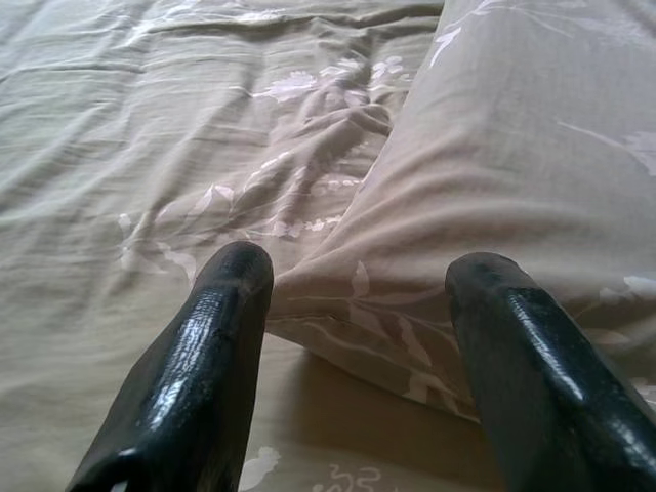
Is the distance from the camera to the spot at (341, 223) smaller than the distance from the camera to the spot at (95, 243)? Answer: yes
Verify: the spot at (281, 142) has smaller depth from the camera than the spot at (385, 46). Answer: yes
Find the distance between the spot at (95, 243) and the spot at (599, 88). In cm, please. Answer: Somewhere around 41.9 cm.
